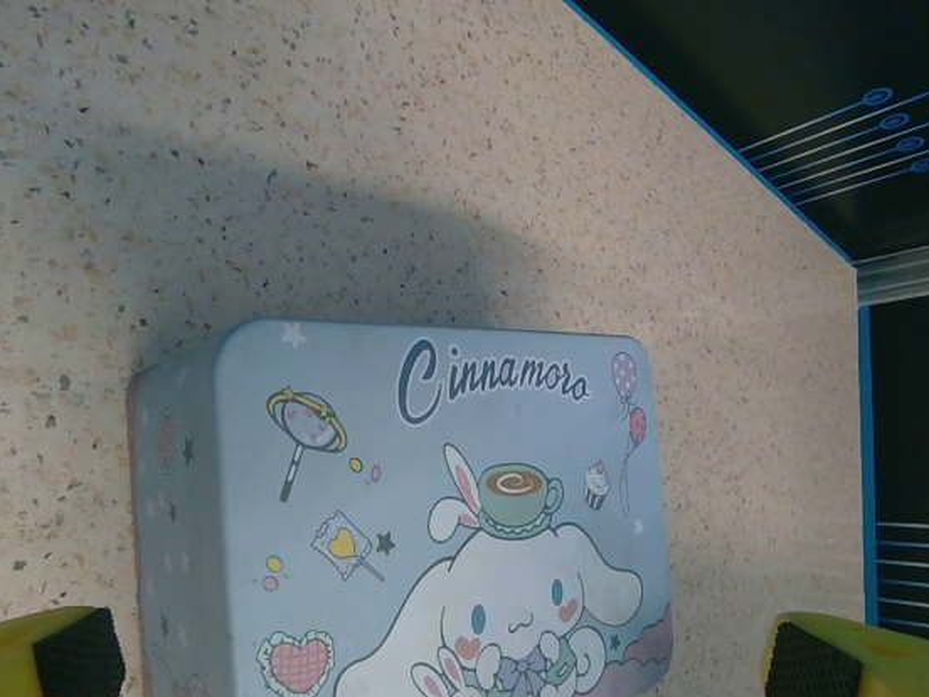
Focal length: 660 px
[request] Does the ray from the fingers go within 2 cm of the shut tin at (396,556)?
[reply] no
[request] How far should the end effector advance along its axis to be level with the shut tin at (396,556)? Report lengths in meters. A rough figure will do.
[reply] 0.06 m
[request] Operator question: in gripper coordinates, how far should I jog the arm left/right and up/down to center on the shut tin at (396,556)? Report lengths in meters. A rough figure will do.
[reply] left: 0.01 m / down: 0.04 m
